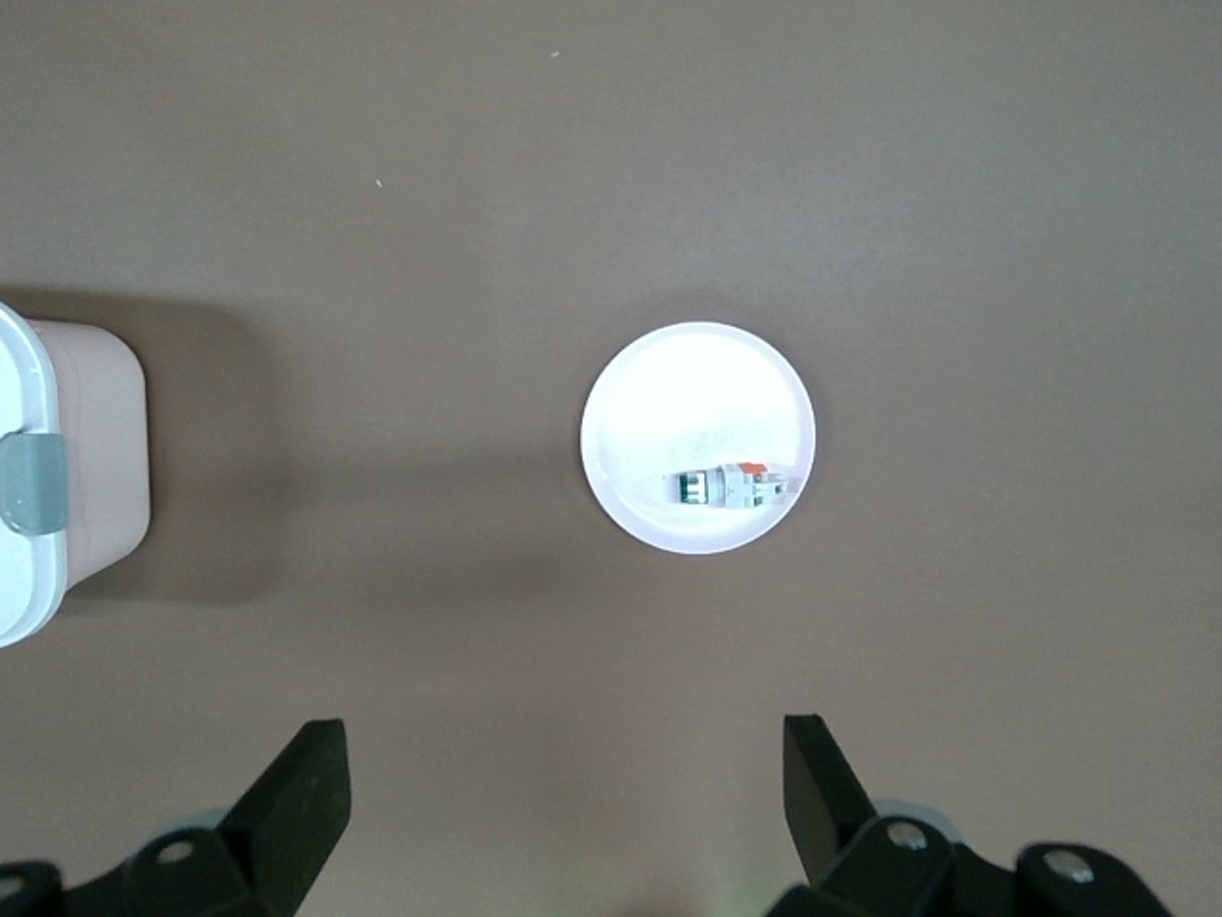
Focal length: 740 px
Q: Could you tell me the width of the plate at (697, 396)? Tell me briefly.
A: The real width of the plate at (697, 396) is roughly 185 mm.
